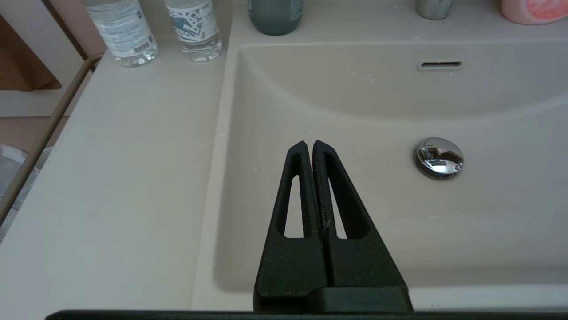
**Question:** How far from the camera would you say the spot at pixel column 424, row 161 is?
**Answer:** roughly 422mm

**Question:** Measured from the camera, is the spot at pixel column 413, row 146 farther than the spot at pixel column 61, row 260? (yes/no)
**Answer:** yes

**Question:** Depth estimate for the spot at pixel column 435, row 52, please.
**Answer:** roughly 406mm

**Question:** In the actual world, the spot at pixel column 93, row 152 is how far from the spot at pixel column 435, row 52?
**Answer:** roughly 483mm

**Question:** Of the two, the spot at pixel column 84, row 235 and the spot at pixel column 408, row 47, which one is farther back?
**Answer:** the spot at pixel column 408, row 47

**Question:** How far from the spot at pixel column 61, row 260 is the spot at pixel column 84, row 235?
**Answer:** roughly 30mm

